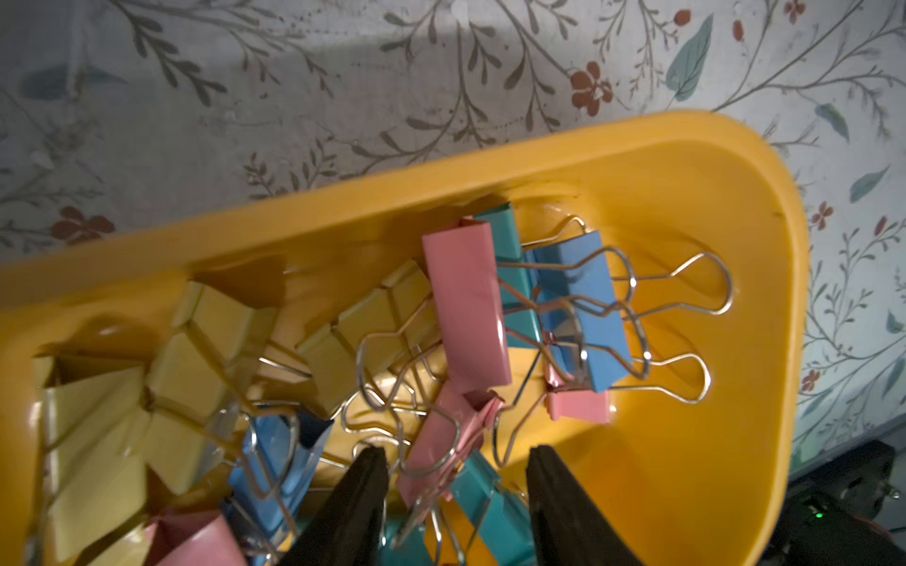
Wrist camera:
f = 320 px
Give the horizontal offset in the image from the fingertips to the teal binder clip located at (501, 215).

Right by 0.6 in

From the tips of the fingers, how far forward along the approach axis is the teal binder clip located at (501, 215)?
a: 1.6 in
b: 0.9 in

a

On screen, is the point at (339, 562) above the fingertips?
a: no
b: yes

a

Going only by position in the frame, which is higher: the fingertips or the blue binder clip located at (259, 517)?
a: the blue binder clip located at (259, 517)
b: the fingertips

b

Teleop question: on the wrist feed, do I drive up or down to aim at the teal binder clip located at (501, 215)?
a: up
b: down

a

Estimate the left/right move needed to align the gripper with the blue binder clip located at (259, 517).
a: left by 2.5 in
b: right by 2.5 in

a

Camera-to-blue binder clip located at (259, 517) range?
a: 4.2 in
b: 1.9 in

a

